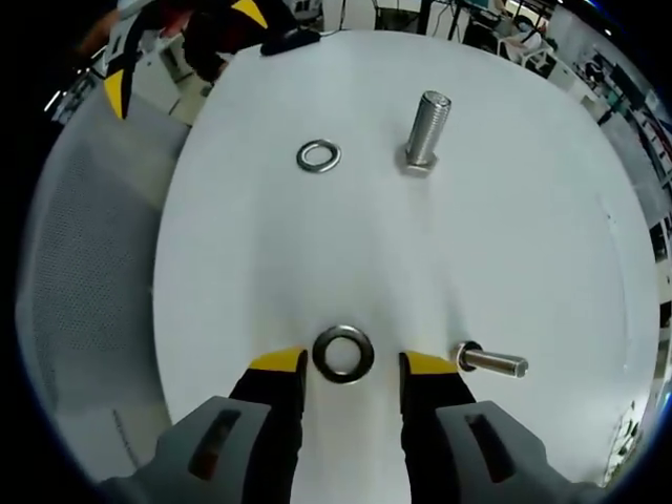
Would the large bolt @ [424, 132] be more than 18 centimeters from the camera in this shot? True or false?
false
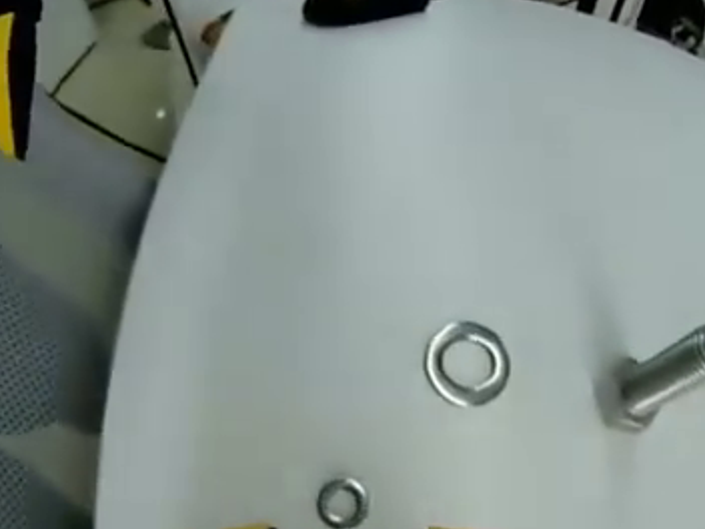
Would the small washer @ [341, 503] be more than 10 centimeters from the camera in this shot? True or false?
true
